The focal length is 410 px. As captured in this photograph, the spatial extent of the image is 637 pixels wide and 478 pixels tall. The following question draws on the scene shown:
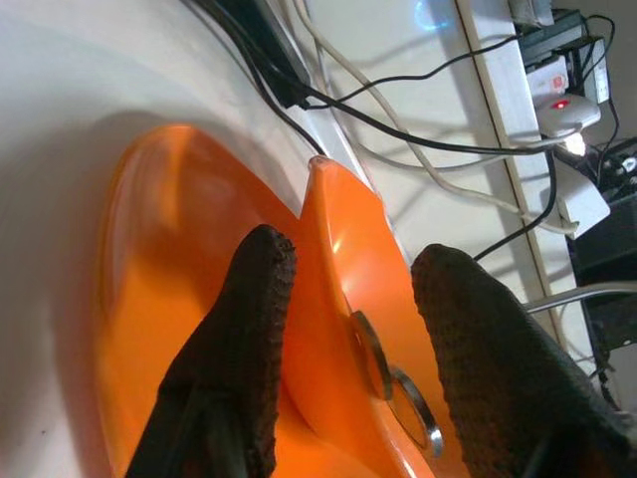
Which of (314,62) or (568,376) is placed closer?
(568,376)

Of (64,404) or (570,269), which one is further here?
(570,269)

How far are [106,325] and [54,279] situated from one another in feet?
0.063

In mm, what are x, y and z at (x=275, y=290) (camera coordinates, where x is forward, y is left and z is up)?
(78, 9, -10)

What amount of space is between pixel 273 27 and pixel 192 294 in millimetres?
306

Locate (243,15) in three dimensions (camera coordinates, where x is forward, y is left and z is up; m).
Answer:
(0.348, 0.069, 0.196)

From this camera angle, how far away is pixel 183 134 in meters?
0.171

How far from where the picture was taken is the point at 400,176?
508mm

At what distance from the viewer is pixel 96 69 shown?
0.166 meters

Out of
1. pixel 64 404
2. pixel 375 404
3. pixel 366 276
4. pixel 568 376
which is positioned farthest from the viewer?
pixel 366 276

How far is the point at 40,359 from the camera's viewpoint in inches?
3.74

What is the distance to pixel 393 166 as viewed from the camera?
1.642ft

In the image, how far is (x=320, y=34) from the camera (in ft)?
1.319

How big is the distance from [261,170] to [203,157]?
0.339 feet

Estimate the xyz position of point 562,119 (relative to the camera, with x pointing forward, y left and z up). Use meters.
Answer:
(0.462, -0.283, 0.139)

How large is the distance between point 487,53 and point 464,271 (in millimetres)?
403

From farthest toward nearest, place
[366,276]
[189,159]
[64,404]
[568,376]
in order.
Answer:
1. [366,276]
2. [189,159]
3. [64,404]
4. [568,376]

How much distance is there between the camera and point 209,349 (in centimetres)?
6.3

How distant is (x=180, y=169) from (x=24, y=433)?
0.354 ft

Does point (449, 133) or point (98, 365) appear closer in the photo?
point (98, 365)

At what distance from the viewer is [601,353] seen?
665mm

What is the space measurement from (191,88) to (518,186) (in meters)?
0.415

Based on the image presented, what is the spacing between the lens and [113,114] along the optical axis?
164 mm
